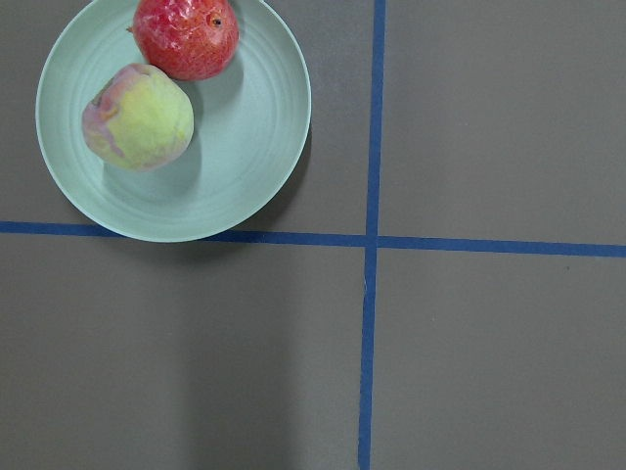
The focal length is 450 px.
Depth of the surface at (102, 215) from the viewer in inches? Answer in JSON.
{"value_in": 14.8}
Depth of the surface at (435, 417) from the viewer in inches? Answer in JSON.
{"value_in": 15.0}
Depth of the surface at (10, 94) from the viewer in inches? Answer in JSON.
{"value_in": 16.1}
